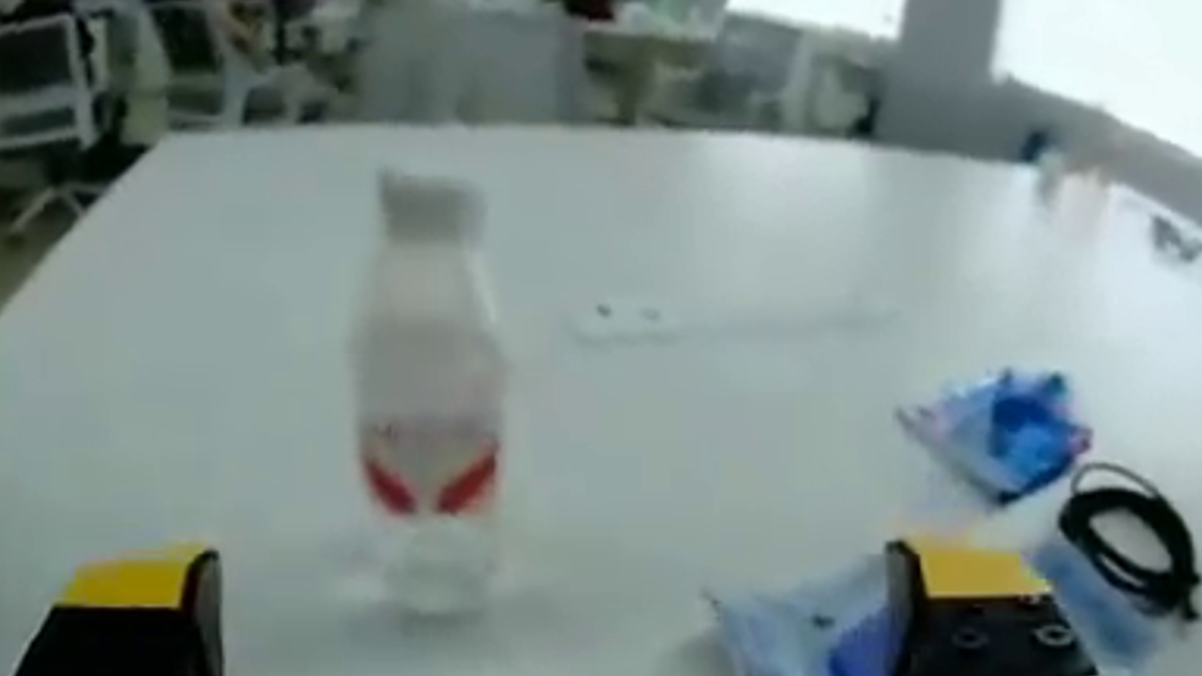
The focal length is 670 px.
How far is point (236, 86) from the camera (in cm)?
232.4
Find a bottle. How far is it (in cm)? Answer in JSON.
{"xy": [424, 345], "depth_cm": 19.3}
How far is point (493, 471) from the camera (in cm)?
21.5
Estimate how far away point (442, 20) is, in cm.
124.0
